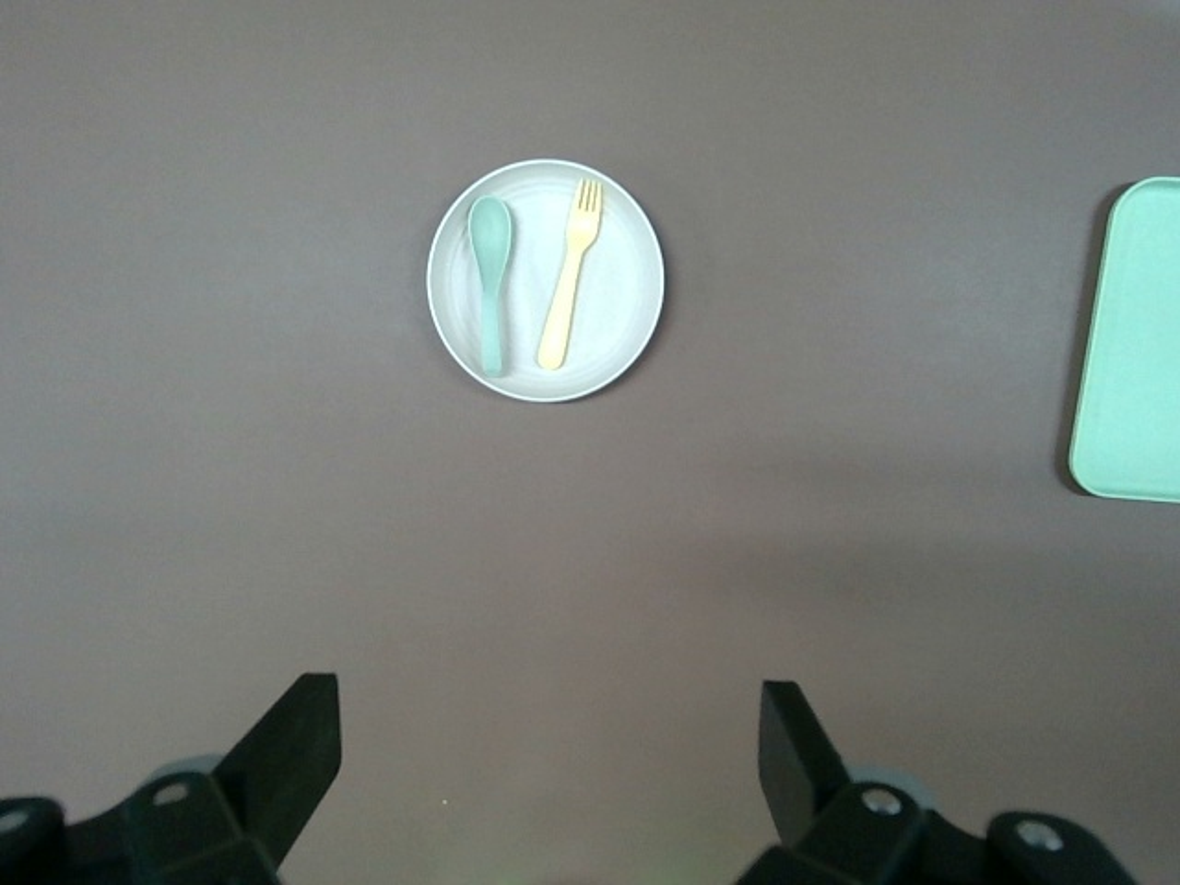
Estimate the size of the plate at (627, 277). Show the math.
True span ≈ 20.6 cm
Opposite edges: (545, 159), (545, 402)
Apparent span = 402 - 159 = 243 px
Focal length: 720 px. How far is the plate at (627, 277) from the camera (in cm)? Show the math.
Distance = focal length · true span / apparent span = 720 · 20.6 / 243 = 61.0 cm
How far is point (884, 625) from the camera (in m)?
0.65
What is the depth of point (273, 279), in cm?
63.1
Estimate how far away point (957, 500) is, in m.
0.63
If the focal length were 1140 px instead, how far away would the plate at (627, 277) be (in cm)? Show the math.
Distance = focal length · true span / apparent span = 1140 · 20.6 / 243 = 96.6 cm
